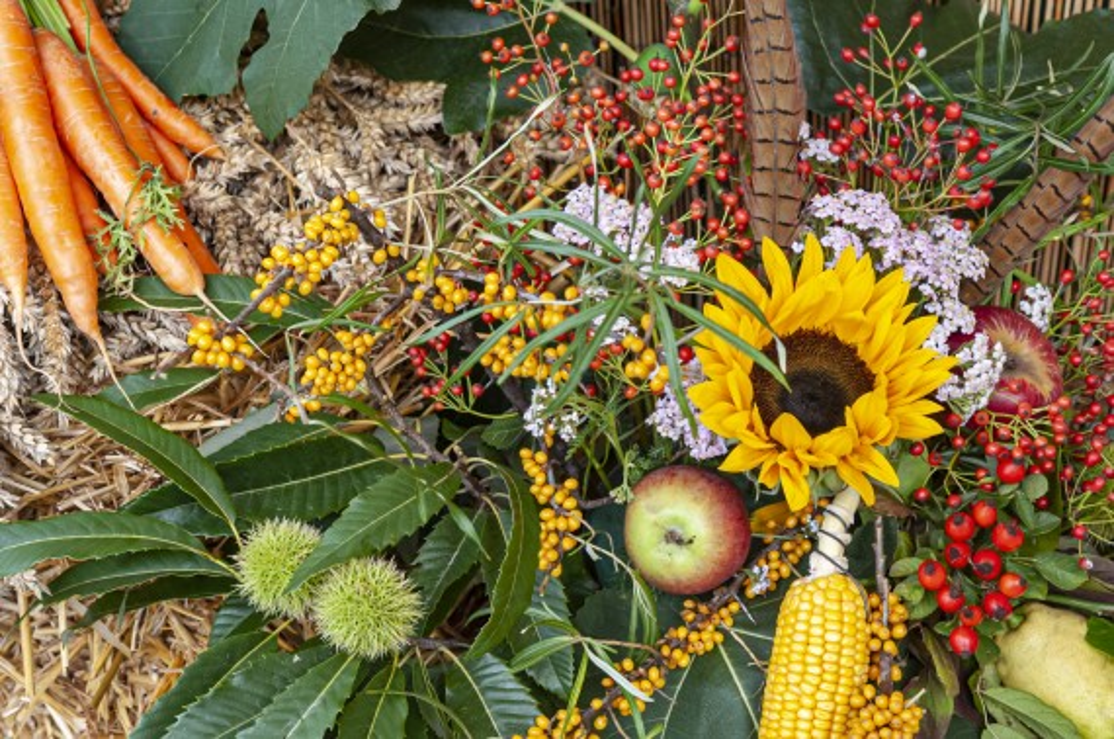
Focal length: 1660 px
**Question:** How long is the green leaf seen at (276, 485), measured along its longest visible side? No need to be exact.
**Answer:** Around 0.14m

**Question:** How long is the white flower cluster seen at (909, 253), measured along its longest visible side? No need to be exact.
**Answer:** Around 0.10m

**Question:** How long is the carrot seen at (108, 161), measured along its longest visible side? No need to be exact.
**Answer:** Around 0.19m

**Question:** Please work out how wide the carrot seen at (108, 161) is. No need to be exact.
**Answer:** Around 0.03m

**Question:** Verify: width of the spiky seed pod seen at (366, 607) > 0.04m? Reply YES or NO.
**Answer:** YES

